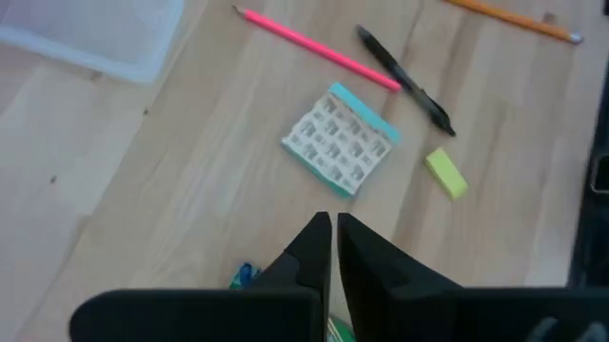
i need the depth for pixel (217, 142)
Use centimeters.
It's roughly 25.5 cm from the lens.
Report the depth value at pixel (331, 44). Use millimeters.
It's 290 mm away.
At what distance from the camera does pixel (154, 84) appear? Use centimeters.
Looks like 25.3 cm.
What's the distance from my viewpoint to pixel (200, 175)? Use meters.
The camera is 0.248 m from pixel (200, 175).
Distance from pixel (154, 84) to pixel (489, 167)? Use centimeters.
Around 31.5 cm.
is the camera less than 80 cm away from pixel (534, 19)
yes
